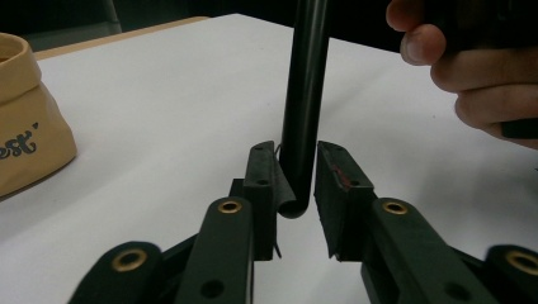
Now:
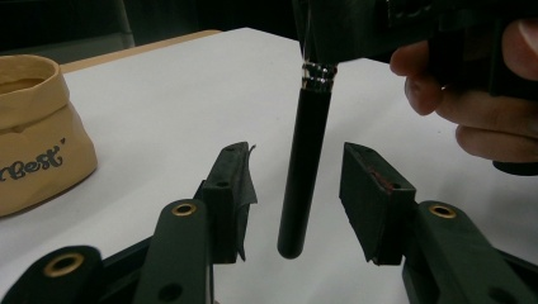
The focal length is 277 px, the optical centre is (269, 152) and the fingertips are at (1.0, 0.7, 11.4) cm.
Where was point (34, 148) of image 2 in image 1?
[2, 133]
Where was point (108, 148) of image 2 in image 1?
[88, 136]
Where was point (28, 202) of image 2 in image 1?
[2, 191]
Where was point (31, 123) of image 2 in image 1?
out of view
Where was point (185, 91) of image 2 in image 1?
[172, 77]
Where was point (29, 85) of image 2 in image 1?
out of view
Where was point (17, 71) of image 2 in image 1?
out of view
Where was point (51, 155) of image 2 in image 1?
[22, 140]
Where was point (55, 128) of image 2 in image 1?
[25, 111]
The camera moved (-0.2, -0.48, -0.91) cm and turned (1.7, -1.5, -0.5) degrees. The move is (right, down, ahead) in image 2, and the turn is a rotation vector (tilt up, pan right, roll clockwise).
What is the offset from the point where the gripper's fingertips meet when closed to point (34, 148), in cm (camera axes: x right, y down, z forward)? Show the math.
Match in image 1: (2, 133)
Lens distortion: small
With the camera's turn undone = (2, 133) rotated by (-1.7, 1.5, 0.5) degrees = (16, 139)
Disparity in x = 16 − 34 = -18 px
Pixels from centre = 16 − 269 = -253 px
Depth = (focal length × move right − pixels from centre × move ahead) ÷ disparity = (277 × (-0.2) − (-253) × (-0.91)) ÷ (-18) = (-55.4 − 230.23) ÷ (-18) = -285.63 ÷ (-18) = 15.9 cm
Right of the camera ≈ -13.7 cm
Down from the camera ≈ -0.2 cm
From the fingertips = (right, down, depth) − fingertips = (-13.7, -0.2, 15.9) − (1.0, 0.7, 11.4) = (-14.7, -0.9, 4.5) cm
Between the fingers? no
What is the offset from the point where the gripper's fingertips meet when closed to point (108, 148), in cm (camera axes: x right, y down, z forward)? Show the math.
Match in image 1: (88, 136)
Lens distortion: small
With the camera's turn undone = (88, 136) rotated by (-1.7, 1.5, 0.5) degrees = (99, 143)
Disparity in x = 99 − 108 = -9 px, too small to triangulate
Depth ≈ 23.4 cm
Right of the camera = (x − centre x) × depth ÷ focal length = (108 − 269) × 23.4 ÷ 277 = -13.6 cm
Down from the camera = (y − centre y) × depth ÷ focal length = (148 − 152) × 23.4 ÷ 277 = -0.3 cm
From the fingertips = (right, down, depth) − fingertips = (-13.6, -0.3, 23.4) − (1.0, 0.7, 11.4) = (-14.6, -1.0, 12.0) cm
Between the fingers? no
